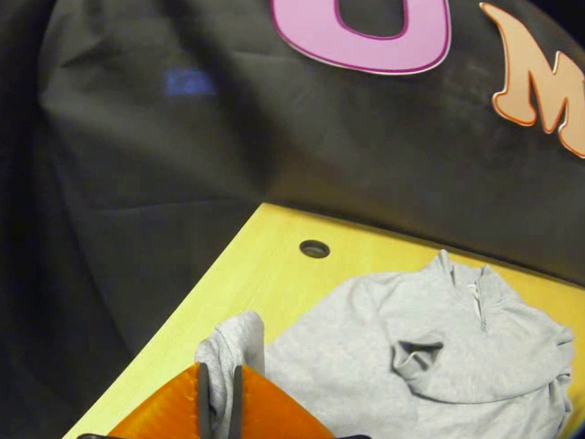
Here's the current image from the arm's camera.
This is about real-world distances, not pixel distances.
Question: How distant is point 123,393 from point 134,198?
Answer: roughly 17.3 inches

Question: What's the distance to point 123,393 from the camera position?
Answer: It's about 7.9 inches away.

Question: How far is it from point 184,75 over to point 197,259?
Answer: About 17.5 inches.

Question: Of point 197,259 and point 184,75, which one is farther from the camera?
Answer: Point 197,259 lies farther out.

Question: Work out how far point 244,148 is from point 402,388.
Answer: About 18.9 inches apart.

